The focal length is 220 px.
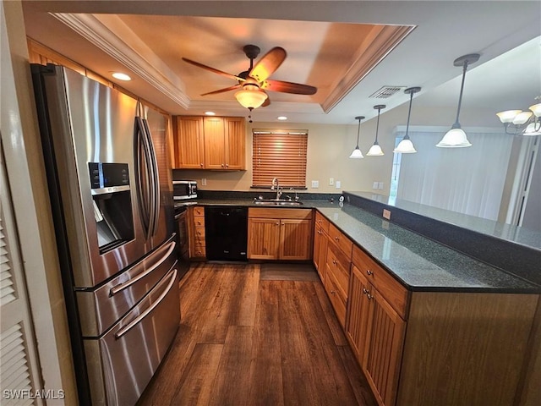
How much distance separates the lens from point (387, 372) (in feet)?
3.81

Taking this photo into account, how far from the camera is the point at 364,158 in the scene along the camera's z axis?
366 centimetres

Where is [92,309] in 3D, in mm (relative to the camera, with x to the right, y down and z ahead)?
(-844, 503, 1037)

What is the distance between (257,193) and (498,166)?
4211mm

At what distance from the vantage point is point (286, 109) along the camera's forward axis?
118 inches

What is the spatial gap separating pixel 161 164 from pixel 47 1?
0.90 metres

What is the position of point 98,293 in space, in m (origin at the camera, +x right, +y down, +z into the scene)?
(-0.82, 0.43, 1.04)

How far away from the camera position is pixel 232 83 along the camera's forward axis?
2740 mm

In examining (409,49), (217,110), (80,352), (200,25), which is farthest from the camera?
(217,110)

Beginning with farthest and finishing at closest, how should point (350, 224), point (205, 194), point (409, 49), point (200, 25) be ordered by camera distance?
point (205, 194)
point (350, 224)
point (200, 25)
point (409, 49)

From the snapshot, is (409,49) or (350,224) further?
(350,224)

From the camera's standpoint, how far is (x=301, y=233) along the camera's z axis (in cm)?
320

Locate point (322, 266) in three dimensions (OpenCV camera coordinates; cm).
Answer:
(63, 78, 266)

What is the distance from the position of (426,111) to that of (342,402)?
13.3 feet

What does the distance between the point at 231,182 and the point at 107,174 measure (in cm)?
264

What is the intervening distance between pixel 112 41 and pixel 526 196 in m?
5.84

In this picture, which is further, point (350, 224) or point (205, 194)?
point (205, 194)

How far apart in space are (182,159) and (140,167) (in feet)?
7.24

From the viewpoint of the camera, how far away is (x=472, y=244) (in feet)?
4.42

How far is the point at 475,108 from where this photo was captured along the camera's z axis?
3.55 meters

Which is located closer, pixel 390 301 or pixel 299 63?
pixel 390 301

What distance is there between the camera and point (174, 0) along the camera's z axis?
39.4 inches

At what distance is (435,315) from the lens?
1.03 m
